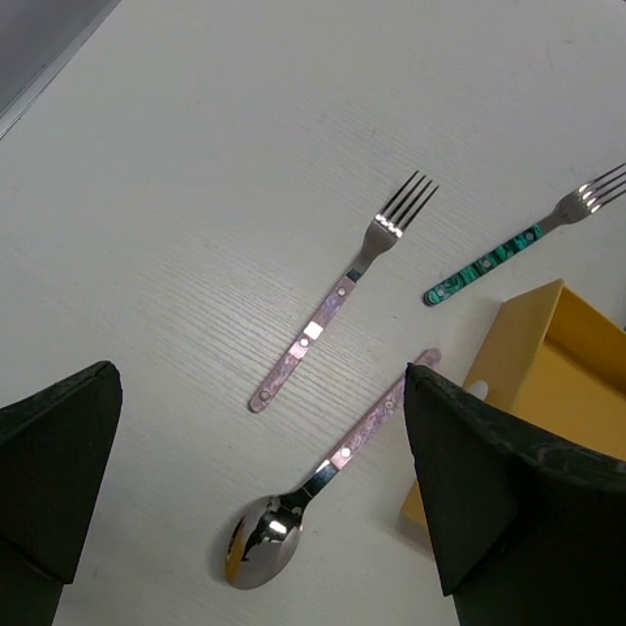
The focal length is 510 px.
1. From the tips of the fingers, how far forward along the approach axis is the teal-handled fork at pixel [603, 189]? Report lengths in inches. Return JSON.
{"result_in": 11.2}
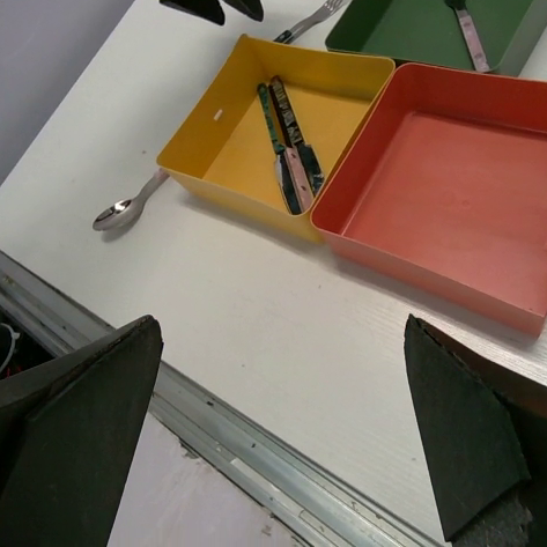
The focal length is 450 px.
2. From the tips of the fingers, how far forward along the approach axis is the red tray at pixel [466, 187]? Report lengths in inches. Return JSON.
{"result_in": 9.4}
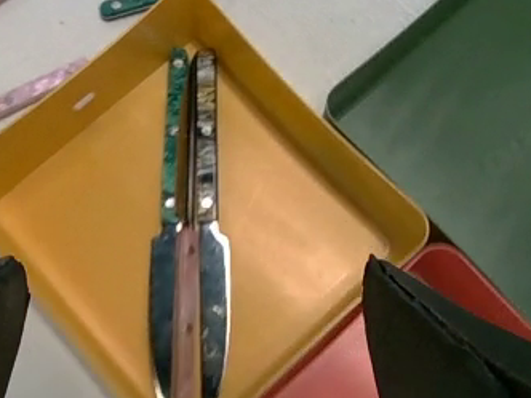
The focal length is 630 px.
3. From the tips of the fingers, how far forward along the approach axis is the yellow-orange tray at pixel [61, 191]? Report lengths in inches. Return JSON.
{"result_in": 6.9}
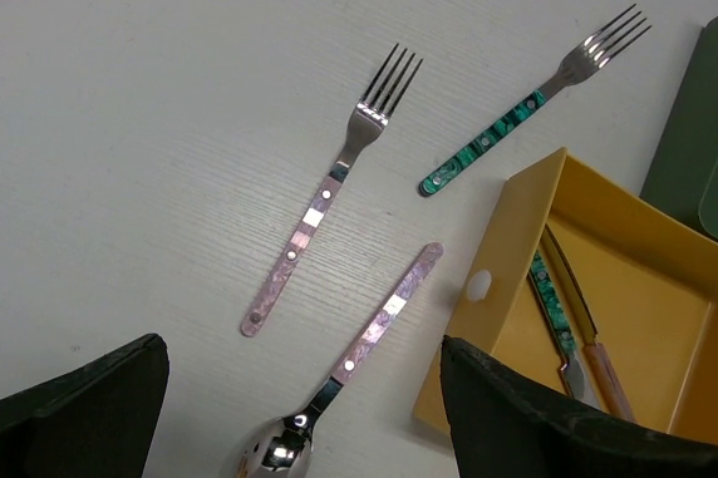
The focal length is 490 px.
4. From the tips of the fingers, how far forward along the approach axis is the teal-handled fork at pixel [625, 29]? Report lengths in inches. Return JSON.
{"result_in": 12.6}
